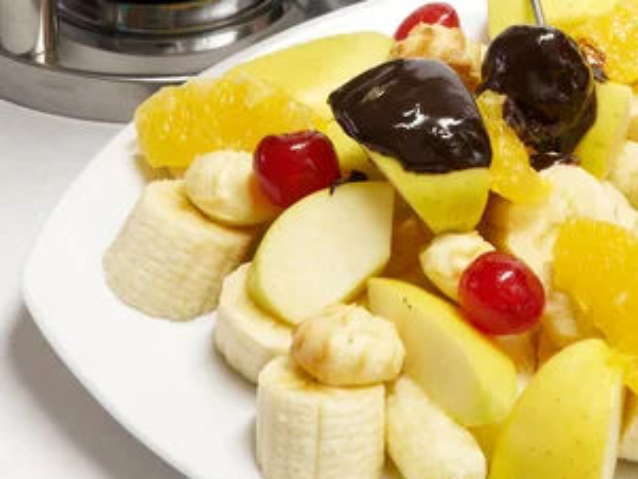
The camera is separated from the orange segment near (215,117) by 34.6 inches.
